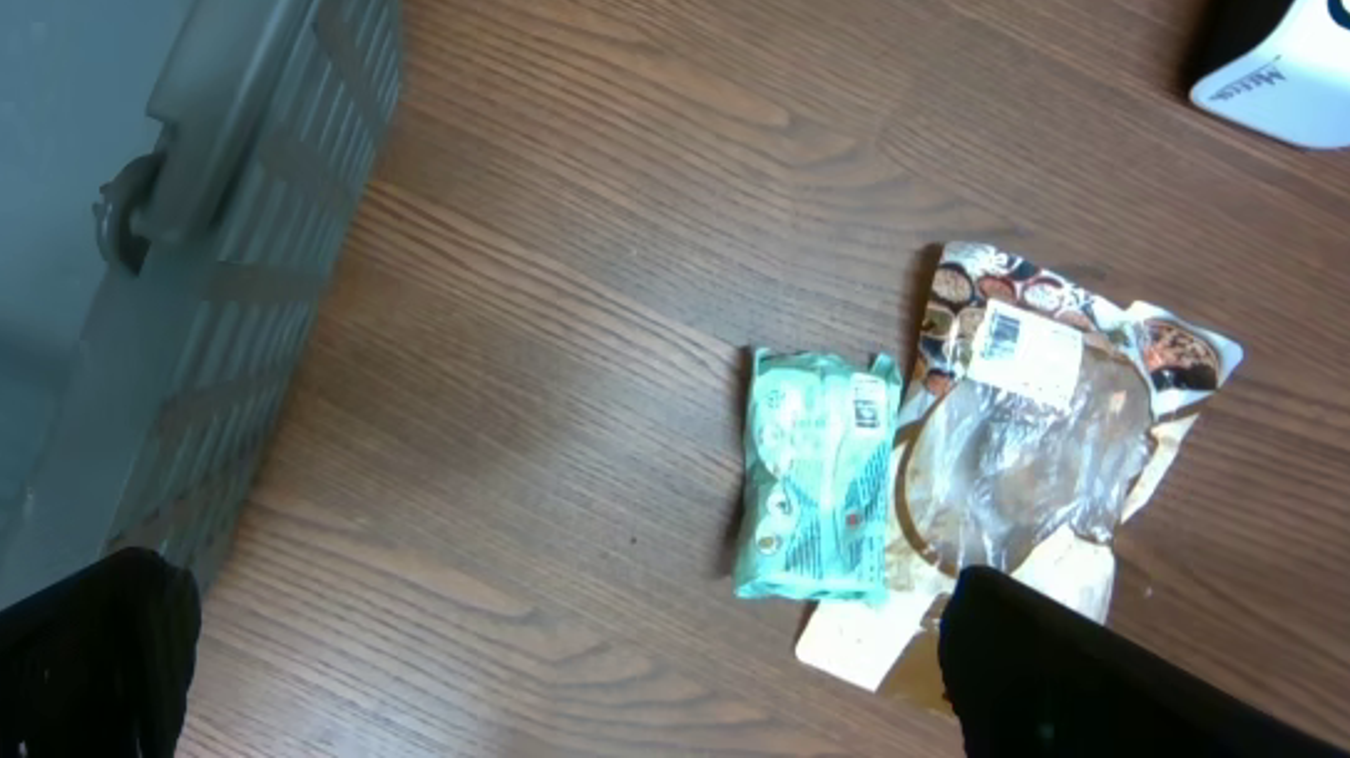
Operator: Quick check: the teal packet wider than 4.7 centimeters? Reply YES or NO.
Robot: YES
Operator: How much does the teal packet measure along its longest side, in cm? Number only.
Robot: 11.4
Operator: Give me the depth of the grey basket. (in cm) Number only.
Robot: 38.1
